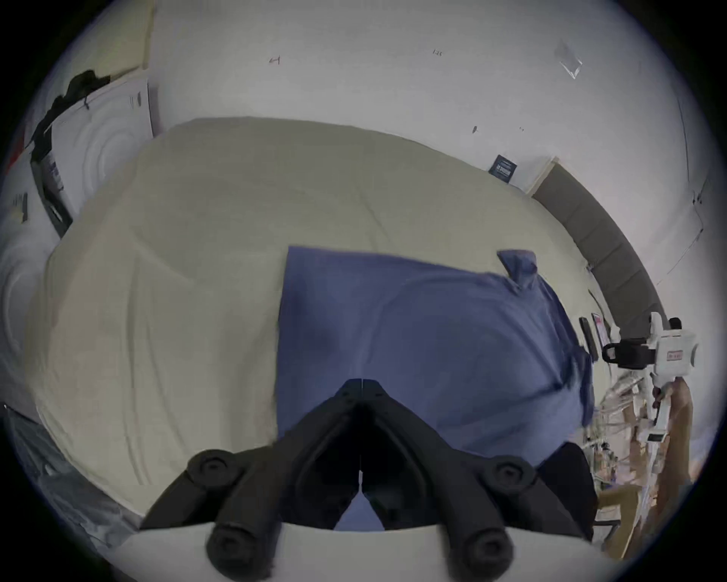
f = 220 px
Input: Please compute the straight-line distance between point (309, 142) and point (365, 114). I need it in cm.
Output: 45.1
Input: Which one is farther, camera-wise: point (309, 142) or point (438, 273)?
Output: point (309, 142)
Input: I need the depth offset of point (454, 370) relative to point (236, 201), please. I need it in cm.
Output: -5.4
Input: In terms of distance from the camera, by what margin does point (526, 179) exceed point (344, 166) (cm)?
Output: 53.8
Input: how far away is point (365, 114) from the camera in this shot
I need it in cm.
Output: 74.0
